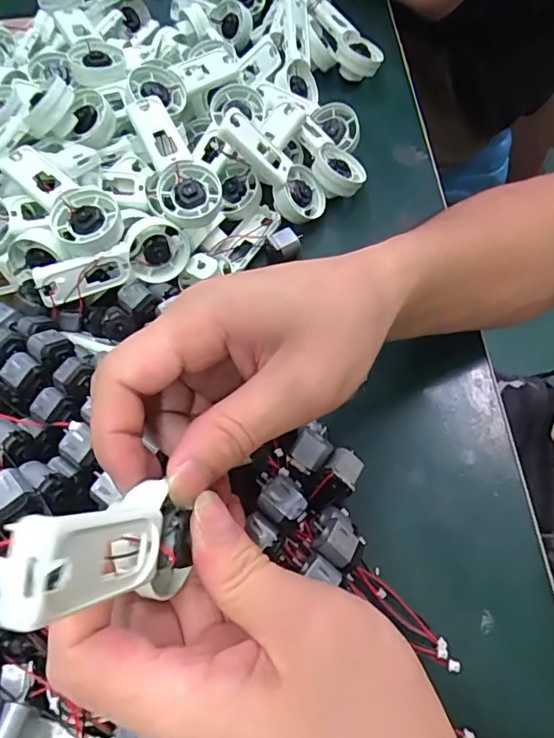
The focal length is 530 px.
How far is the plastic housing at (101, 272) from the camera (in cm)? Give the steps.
Edges: (43, 303), (186, 236)
Physical span ≈ 9.7 cm
Apparent span = √((186 − 43)² + (303 − 236)²) = 158 px
Depth = focal length × physical span ÷ apparent span = 530 × 9.7 ÷ 158 = 32.5 cm
